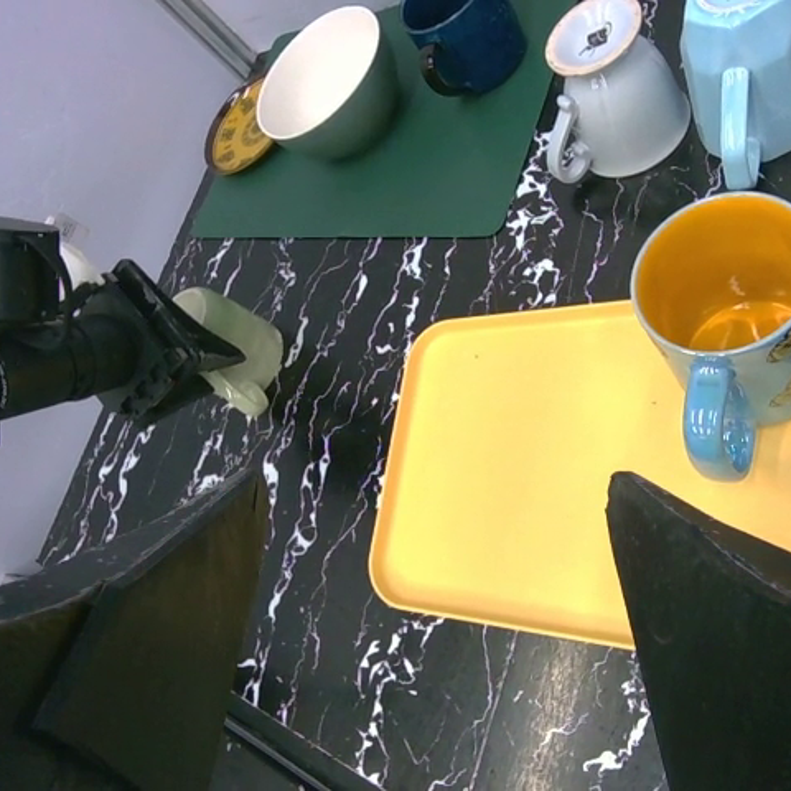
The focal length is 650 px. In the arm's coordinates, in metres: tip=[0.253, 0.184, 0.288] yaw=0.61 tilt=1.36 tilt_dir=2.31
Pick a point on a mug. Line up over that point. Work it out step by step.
Mug: pixel (730, 304)
Spot straight below the gripper: (701, 616)
Gap right in the image ≈ 0.053 m
Gap up in the image ≈ 0.174 m
Image right, in the arm's axes = (cos(yaw), sin(yaw)) = (cos(0.61), sin(0.61)) = (0.820, 0.573)
Image up, in the arm's axes = (-sin(yaw), cos(yaw)) = (-0.573, 0.820)
Move = gap right × image right + gap up × image up = 0.053 × (0.820, 0.573) + 0.174 × (-0.573, 0.820) = (-0.056, 0.173) m
Goal = tip + move = (0.253, 0.184) + (-0.056, 0.173) = (0.197, 0.357) m
Length of the move = √((-0.056)² + 0.173²) = 0.182 m
Lined up to begin with (within 0.02 m)? 0.182 ≥ 0.02, so no
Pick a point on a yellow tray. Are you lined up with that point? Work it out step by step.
Yellow tray: pixel (526, 407)
Spot straight below the gripper: (701, 616)
Gap right in the image ≈ -0.092 m
Gap up in the image ≈ 0.149 m
Image right, in the arm's axes = (cos(yaw), sin(yaw)) = (cos(0.61), sin(0.61)) = (0.820, 0.573)
Image up, in the arm's axes = (-sin(yaw), cos(yaw)) = (-0.573, 0.820)
Move = gap right × image right + gap up × image up = -0.092 × (0.820, 0.573) + 0.149 × (-0.573, 0.820) = (-0.161, 0.069) m
Goal = tip + move = (0.253, 0.184) + (-0.161, 0.069) = (0.092, 0.253) m
Length of the move = √((-0.161)² + 0.069²) = 0.175 m
Lined up (within 0.02 m)? 0.175 ≥ 0.02, so no
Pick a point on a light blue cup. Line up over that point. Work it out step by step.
Light blue cup: pixel (757, 65)
Spot straight below the gripper: (701, 616)
Gap right in the image ≈ 0.101 m
Gap up in the image ≈ 0.283 m
Image right, in the arm's axes = (cos(yaw), sin(yaw)) = (cos(0.61), sin(0.61)) = (0.820, 0.573)
Image up, in the arm's axes = (-sin(yaw), cos(yaw)) = (-0.573, 0.820)
Move = gap right × image right + gap up × image up = 0.101 × (0.820, 0.573) + 0.283 × (-0.573, 0.820) = (-0.079, 0.290) m
Goal = tip + move = (0.253, 0.184) + (-0.079, 0.290) = (0.174, 0.474) m
Length of the move = √((-0.079)² + 0.290²) = 0.301 m
Lined up to begin with (within 0.02 m)? 0.301 ≥ 0.02, so no
